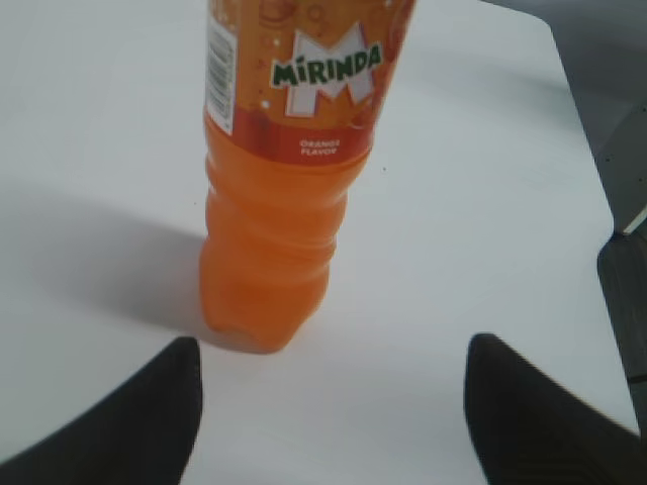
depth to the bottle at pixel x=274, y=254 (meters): 0.188
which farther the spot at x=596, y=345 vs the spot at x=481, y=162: spot at x=481, y=162
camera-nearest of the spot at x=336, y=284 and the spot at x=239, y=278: spot at x=239, y=278
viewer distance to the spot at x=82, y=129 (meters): 0.315
